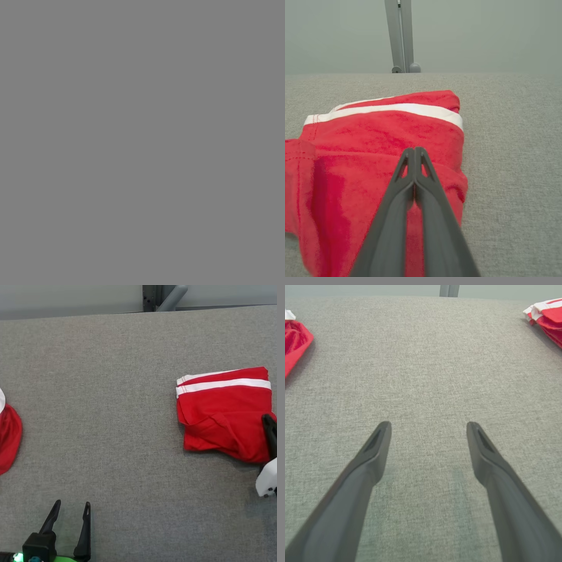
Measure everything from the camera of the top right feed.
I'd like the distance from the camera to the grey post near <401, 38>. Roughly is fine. It's about 24 in away.
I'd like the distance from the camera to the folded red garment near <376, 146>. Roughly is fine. It's about 6 in away.
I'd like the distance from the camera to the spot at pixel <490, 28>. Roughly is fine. It's about 23 in away.
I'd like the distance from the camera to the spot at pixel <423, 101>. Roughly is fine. It's about 7 in away.
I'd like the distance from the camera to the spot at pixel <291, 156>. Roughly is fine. It's about 4 in away.
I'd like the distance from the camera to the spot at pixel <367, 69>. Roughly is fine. It's about 27 in away.
